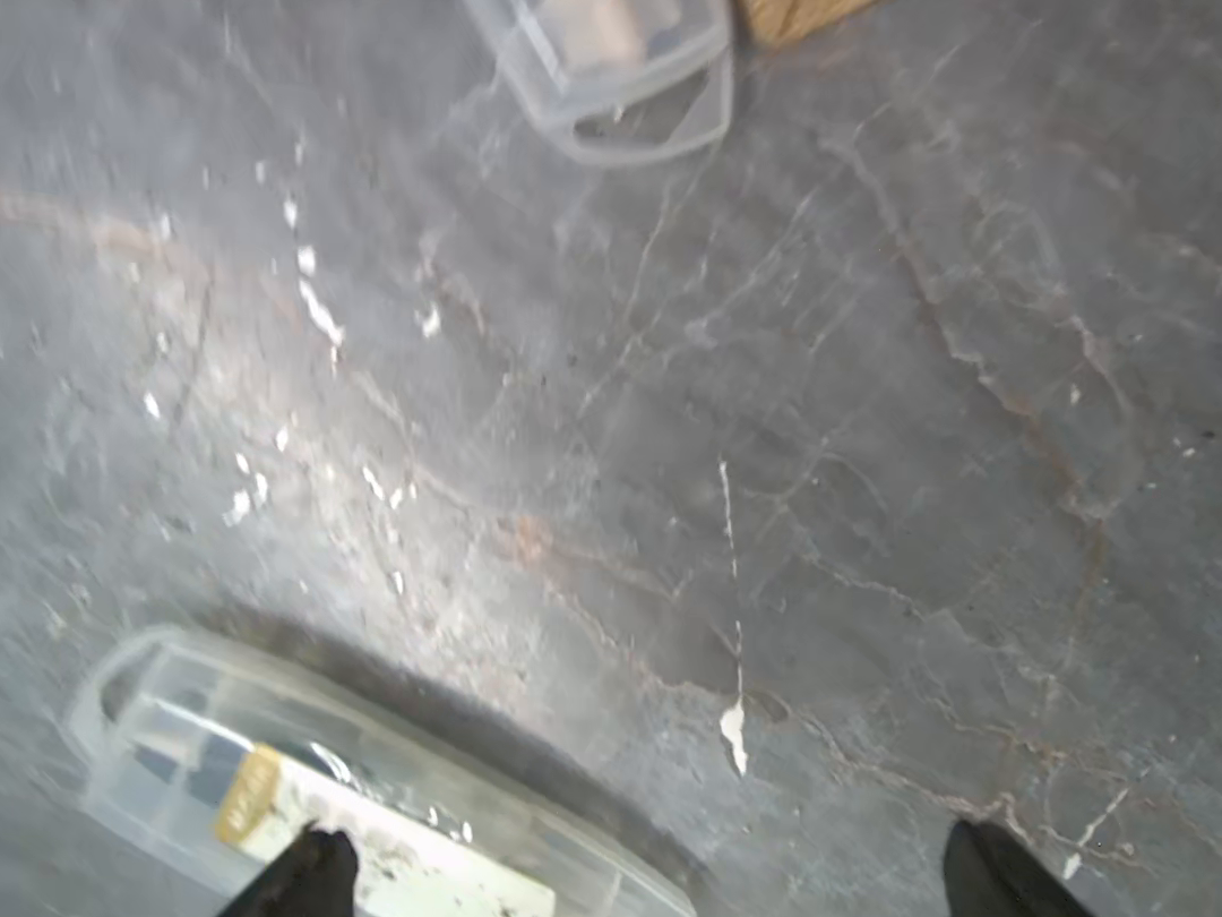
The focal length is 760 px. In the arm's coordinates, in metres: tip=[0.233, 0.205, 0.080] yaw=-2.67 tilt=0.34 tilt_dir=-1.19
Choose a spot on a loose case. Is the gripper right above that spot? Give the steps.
Loose case: at (385, 850)
Spot straight below the gripper: (645, 630)
Gap right in the picture ≈ -0.054 m
Gap up in the picture ≈ -0.038 m
Picture right, in the arm's axes = (cos(yaw), sin(yaw)) = (cos(-2.67), sin(-2.67)) = (-0.891, -0.454)
Picture up, in the arm's axes = (-sin(yaw), cos(yaw)) = (0.454, -0.891)
Move = gap right · picture right + gap up · picture up = -0.054 · (-0.891, -0.454) + (-0.038) · (0.454, -0.891) = (0.031, 0.058) m
Goal = tip + move = (0.233, 0.205) + (0.031, 0.058) = (0.264, 0.263) m
Distance to move = √(0.031² + 0.058²) = 0.066 m
Lined up (within 0.02 m)? 0.066 ≥ 0.02, so no
